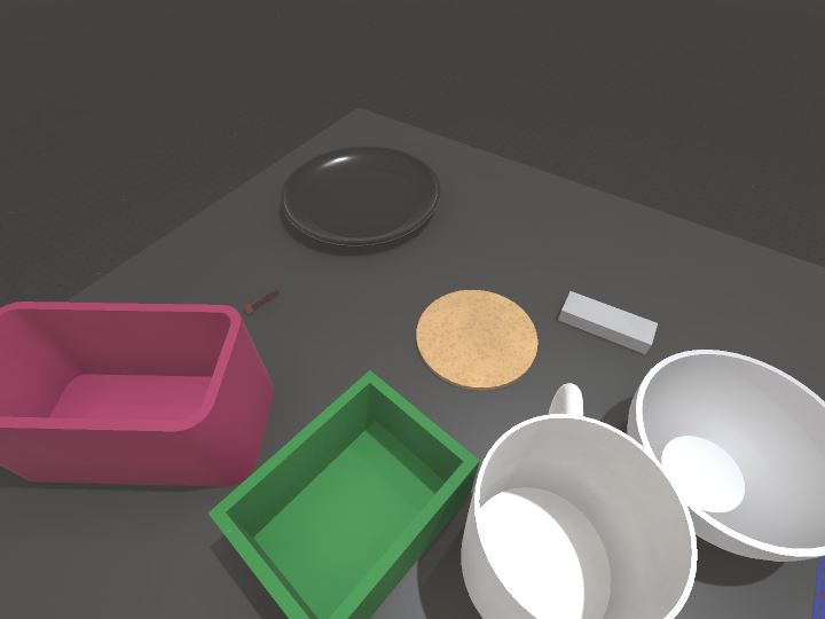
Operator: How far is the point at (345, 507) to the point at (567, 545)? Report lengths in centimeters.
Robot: 13.8
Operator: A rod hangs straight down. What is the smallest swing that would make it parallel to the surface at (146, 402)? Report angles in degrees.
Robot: 90
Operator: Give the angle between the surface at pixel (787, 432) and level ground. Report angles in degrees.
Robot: 62
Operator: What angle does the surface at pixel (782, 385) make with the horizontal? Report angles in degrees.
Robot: 87
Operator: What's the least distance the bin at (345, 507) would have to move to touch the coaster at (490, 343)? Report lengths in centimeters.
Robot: 5.4
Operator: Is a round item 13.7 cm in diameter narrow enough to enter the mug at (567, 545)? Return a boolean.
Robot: false
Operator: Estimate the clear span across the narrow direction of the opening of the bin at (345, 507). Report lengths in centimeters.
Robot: 7.5
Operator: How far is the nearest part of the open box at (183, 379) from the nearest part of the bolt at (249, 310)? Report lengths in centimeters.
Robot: 5.8
